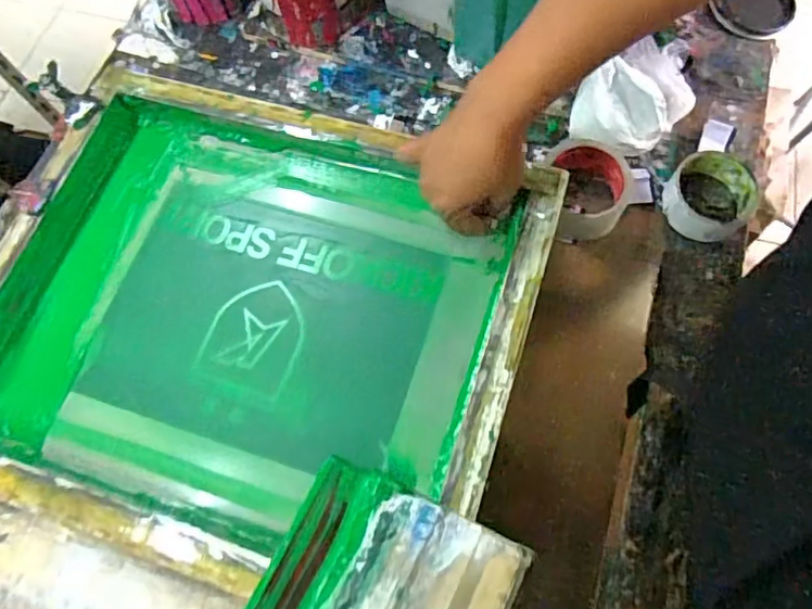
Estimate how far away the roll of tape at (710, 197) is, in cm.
62.7
